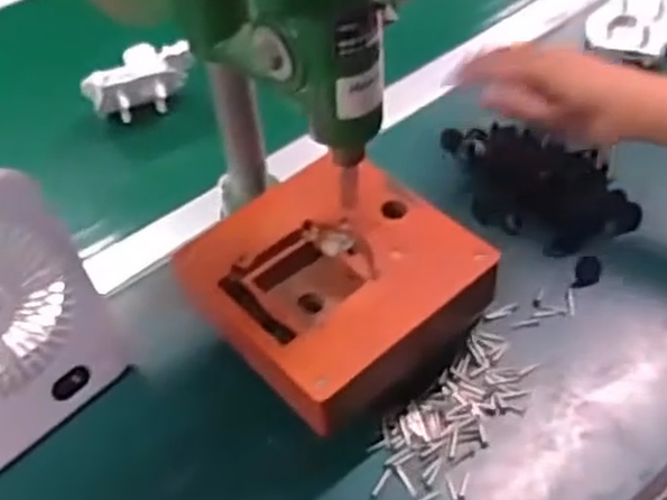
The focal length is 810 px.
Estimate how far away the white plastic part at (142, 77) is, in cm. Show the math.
Opposite edges: (80, 92), (192, 60)
True size ≈ 10.2 cm
Apparent size = sqrt((192 - 80)^2 + (92 - 60)^2) = 116 px
Distance from the camera = focal length * true size / apparent size = 810 * 10.2 / 116 = 71.2 cm
